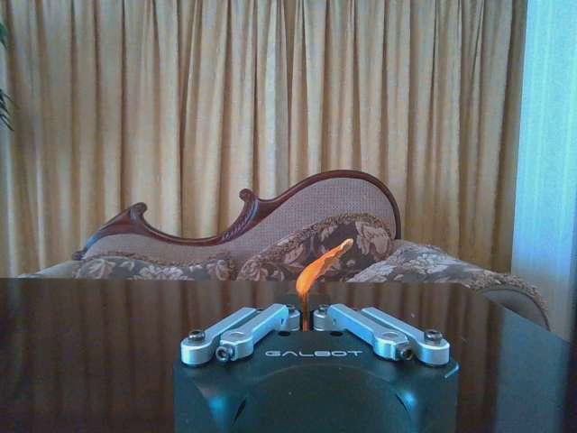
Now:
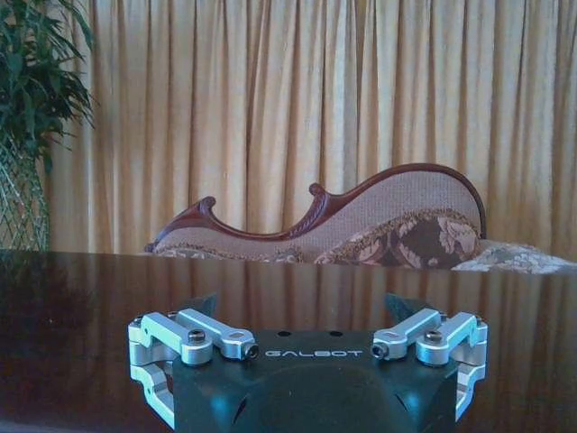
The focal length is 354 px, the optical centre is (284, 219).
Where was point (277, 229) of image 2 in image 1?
[210, 233]
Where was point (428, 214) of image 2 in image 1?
[347, 218]
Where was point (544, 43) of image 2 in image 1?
[451, 62]
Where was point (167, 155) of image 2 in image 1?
[96, 158]
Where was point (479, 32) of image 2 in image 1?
[397, 48]
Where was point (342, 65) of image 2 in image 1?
[273, 73]
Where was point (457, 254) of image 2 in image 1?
[372, 255]
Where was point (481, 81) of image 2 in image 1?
[400, 93]
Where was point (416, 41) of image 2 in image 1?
[341, 53]
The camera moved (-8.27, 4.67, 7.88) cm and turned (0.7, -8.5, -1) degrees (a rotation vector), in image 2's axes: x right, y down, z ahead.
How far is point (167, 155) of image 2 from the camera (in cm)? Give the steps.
Same point in image 1: (96, 158)
Lens distortion: small
Without the rotation = (96, 158) rotated by (-0.7, 8.5, 1) degrees = (160, 164)
Shift in y = 164 - 155 = 9 px, too small to triangulate
Estimated depth ~ 241.6 cm
